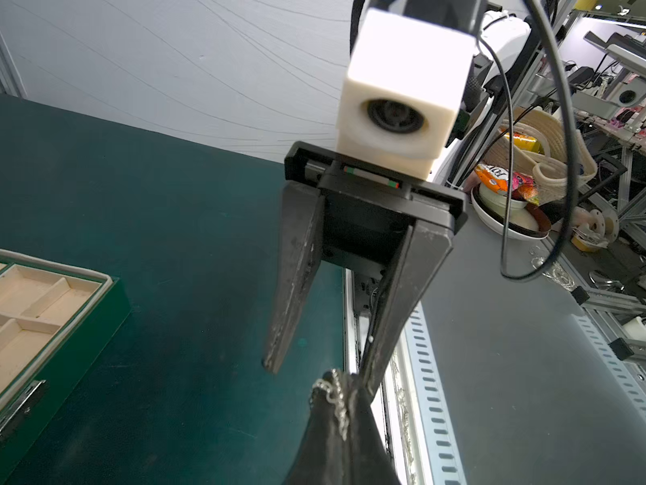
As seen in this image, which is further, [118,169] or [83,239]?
[118,169]

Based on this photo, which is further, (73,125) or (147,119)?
(147,119)

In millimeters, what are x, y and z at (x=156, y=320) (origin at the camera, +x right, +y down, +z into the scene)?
(-194, 85, 338)

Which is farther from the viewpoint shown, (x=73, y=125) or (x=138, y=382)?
(x=73, y=125)

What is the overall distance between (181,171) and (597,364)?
812mm

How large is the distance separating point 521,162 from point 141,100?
34.62 inches

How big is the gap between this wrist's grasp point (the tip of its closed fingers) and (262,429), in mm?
237

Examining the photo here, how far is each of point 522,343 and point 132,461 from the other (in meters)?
0.521

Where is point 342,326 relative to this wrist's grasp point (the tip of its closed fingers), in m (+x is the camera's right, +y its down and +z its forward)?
(0.021, 0.062, 0.287)

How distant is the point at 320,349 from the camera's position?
35.3 centimetres

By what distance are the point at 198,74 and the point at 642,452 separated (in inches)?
37.13

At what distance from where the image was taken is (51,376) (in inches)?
9.81

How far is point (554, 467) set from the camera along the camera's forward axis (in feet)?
1.014

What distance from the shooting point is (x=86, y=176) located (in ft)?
1.575

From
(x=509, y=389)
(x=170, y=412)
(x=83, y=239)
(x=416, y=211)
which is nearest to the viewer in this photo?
(x=416, y=211)

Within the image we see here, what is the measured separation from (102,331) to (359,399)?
324 mm

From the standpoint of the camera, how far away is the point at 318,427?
0.231ft

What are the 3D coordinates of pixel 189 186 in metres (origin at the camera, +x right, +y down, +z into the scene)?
(-0.242, -0.097, 0.517)

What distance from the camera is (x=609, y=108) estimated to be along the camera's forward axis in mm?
519

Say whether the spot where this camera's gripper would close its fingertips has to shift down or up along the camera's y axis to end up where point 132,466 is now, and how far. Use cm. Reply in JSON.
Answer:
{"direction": "down", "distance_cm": 13.1}

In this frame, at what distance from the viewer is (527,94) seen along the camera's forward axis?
1.737ft

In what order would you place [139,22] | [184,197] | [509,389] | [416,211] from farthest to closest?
[139,22]
[184,197]
[509,389]
[416,211]

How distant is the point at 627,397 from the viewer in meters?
0.394

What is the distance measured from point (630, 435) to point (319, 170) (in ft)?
1.832

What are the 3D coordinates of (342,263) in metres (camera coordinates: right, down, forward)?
(0.014, 0.012, 0.178)

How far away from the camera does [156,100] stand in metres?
0.622

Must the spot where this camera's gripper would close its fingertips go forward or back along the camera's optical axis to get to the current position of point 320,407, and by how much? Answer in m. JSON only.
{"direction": "back", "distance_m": 0.019}
